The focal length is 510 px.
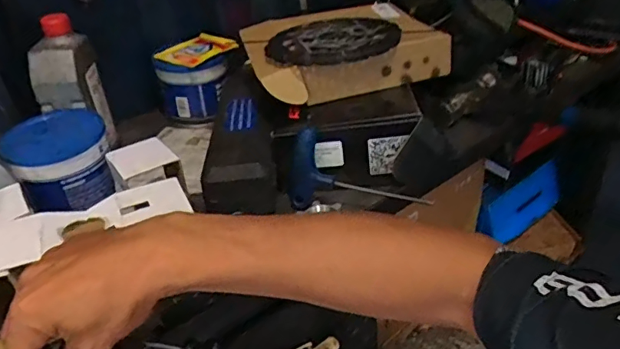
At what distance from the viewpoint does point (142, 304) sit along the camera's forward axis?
1.108 ft

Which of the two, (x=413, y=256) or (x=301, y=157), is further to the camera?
(x=301, y=157)

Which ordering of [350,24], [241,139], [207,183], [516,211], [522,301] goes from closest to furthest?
[522,301] < [207,183] < [241,139] < [350,24] < [516,211]

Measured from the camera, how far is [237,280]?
34.9cm

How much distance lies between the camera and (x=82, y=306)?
1.060 ft

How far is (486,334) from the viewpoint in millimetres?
329

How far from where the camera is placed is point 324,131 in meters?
0.534

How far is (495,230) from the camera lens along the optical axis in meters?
0.957

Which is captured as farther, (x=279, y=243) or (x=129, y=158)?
(x=129, y=158)

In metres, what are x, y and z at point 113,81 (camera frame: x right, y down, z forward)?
(-0.285, -0.134, 0.734)

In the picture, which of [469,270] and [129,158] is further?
[129,158]

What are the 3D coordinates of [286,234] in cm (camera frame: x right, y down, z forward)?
(-1.7, 4.3, 36.4)

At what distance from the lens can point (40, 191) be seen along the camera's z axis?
0.527m

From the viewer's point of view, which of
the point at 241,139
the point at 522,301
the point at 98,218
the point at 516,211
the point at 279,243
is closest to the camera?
the point at 522,301

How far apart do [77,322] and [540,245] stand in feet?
2.846

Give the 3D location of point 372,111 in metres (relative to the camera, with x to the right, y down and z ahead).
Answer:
(0.071, -0.072, 0.571)

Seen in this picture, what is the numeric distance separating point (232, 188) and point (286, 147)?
7.6cm

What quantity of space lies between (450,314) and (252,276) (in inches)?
5.77

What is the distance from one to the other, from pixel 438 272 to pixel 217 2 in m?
0.589

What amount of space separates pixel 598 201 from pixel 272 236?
0.858 metres

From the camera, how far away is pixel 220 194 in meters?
0.495

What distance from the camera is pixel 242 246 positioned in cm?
34.8

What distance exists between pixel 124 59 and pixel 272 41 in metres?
0.246
